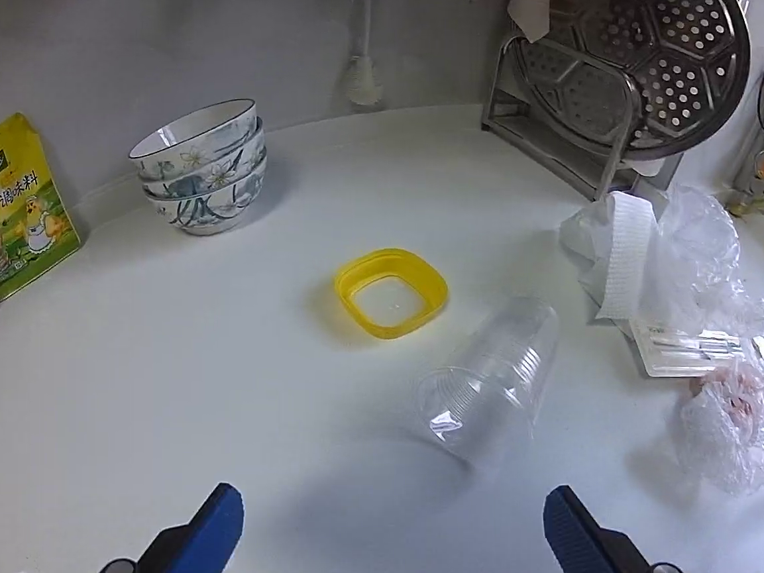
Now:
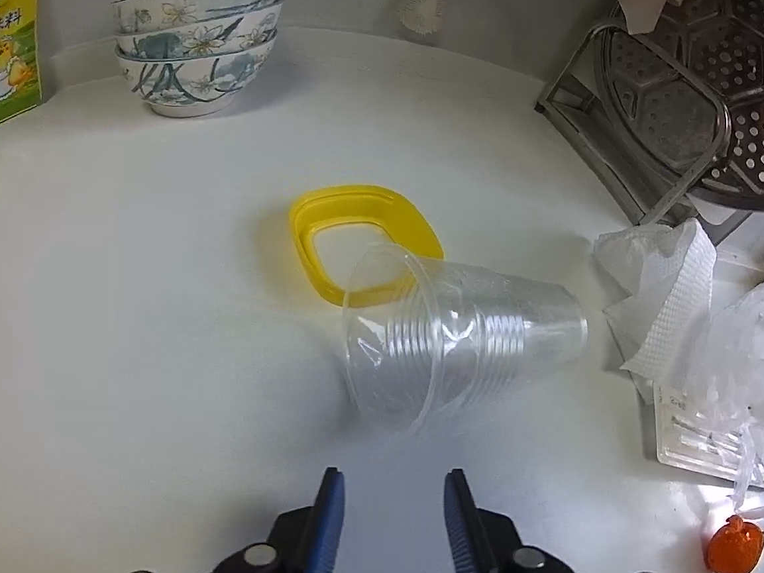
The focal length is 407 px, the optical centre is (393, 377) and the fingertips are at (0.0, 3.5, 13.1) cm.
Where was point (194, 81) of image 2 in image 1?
[222, 206]
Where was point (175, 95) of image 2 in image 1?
[209, 219]
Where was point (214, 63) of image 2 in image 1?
[233, 189]
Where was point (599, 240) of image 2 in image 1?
[561, 227]
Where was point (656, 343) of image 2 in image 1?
[615, 291]
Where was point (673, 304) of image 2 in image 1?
[619, 258]
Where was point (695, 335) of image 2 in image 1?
[649, 273]
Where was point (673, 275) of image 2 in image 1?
[611, 239]
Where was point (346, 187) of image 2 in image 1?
[365, 256]
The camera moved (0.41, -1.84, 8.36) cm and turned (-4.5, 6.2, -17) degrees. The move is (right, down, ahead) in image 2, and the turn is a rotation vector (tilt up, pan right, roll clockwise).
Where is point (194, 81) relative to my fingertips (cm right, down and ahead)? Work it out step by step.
Match in image 1: (222, 206)
Lens distortion: too large to triangulate
Estimated depth ≈ 17.9 cm
Right of the camera ≈ -12.3 cm
Down from the camera ≈ -18.3 cm
Offset = (right, down, depth) - fingertips = (-12.3, -18.3, 17.9) - (0.0, 3.5, 13.1) = (-12.3, -21.8, 4.8) cm
Would the fingertips close on that exact spot? no
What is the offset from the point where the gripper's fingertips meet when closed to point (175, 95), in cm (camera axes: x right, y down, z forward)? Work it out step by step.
Match in image 1: (209, 219)
Lens distortion: too large to triangulate
Estimated depth ≈ 18.4 cm
Right of the camera ≈ -13.9 cm
Down from the camera ≈ -18.0 cm
Offset = (right, down, depth) - fingertips = (-13.9, -18.0, 18.4) - (0.0, 3.5, 13.1) = (-13.9, -21.5, 5.3) cm
Would the fingertips close on that exact spot? no
